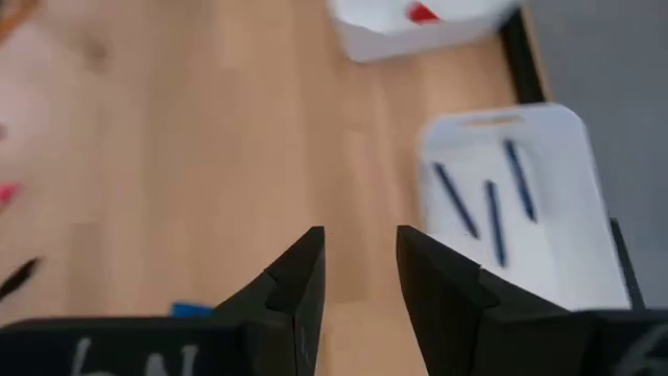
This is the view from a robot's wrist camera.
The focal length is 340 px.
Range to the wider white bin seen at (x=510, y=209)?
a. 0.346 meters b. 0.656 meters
a. 0.346 meters
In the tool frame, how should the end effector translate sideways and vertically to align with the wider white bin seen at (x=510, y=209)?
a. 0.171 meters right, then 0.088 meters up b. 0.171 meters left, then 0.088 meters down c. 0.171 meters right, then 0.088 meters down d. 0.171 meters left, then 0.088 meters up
c. 0.171 meters right, then 0.088 meters down
